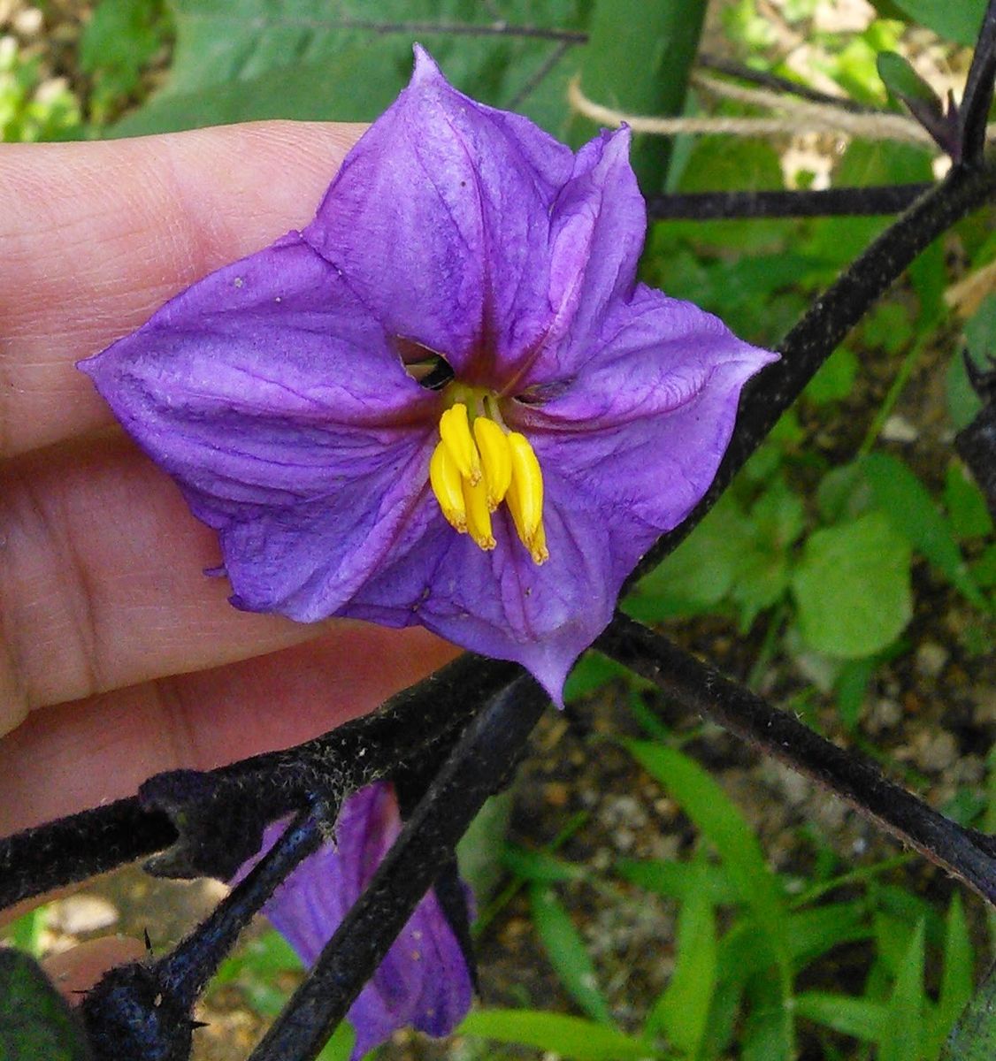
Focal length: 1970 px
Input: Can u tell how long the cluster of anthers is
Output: 0.5 inches
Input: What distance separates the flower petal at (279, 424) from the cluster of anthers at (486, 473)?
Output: 0.5 inches
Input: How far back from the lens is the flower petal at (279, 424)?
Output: 4.8 inches
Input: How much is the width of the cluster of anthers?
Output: 0.3 inches
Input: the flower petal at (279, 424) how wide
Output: 0.8 inches
